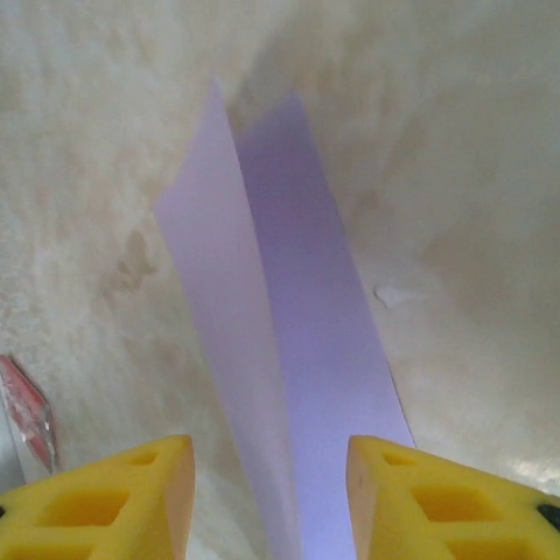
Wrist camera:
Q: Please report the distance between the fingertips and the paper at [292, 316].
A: 7.7 cm
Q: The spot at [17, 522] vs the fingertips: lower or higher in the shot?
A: lower
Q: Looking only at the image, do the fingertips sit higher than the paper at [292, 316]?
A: no
